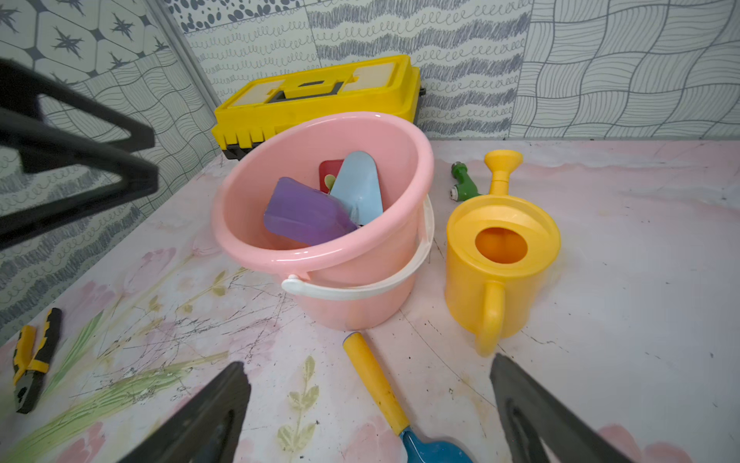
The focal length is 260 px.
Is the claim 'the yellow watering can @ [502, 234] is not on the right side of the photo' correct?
no

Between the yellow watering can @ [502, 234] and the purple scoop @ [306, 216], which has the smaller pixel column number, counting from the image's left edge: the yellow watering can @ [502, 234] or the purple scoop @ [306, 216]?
the purple scoop

